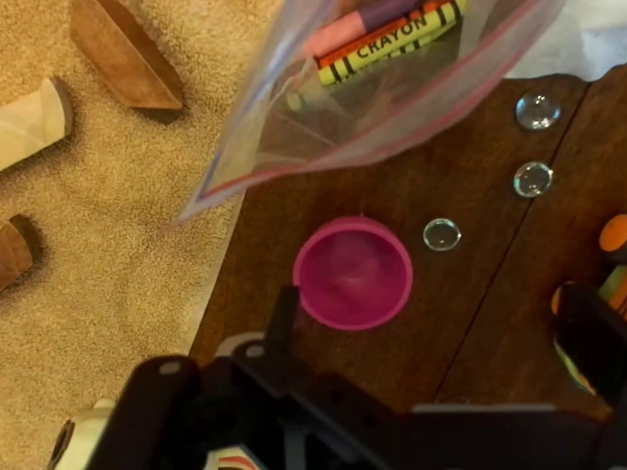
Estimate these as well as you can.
- Camera-wise, the purple bowl located at (353, 273) or the surface at (236, 422), which is closer? Reply in plain English.
- Checking the purple bowl located at (353, 273) against the surface at (236, 422), the one with less depth is the surface at (236, 422).
- Kindly provide the distance between the tan towel located at (116, 216) and the surface at (275, 246). Reply in plain English.
- The segment joining the tan towel located at (116, 216) and the surface at (275, 246) has a length of 8.5 centimetres.
- how far away is the tan towel located at (116, 216) from the camera in this shot
Reply in plain English.
- From the lens, the tan towel located at (116, 216) is about 26.2 centimetres away.
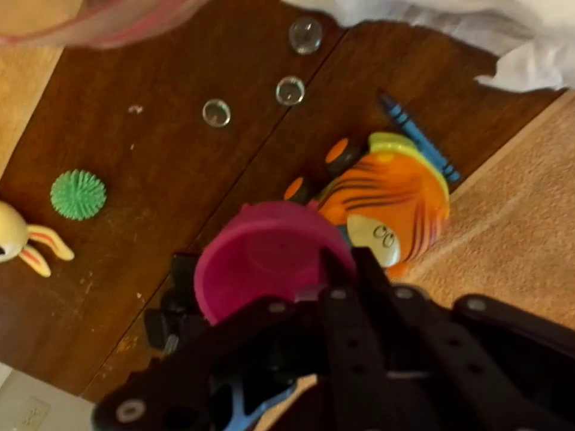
- Camera-wise, the surface at (250, 252) or the green spiky ball located at (78, 194), which is closer? Reply in plain English.
- Checking the surface at (250, 252) against the green spiky ball located at (78, 194), the one with less depth is the surface at (250, 252).
- Kindly provide the distance between the surface at (178, 119) and the green spiky ball located at (78, 194). Reply in plain English.
- The segment joining the surface at (178, 119) and the green spiky ball located at (78, 194) has a length of 9.9 centimetres.
- how far away is the surface at (178, 119) from the camera in this shot
Reply in plain English.
- From the lens, the surface at (178, 119) is about 31.6 centimetres away.
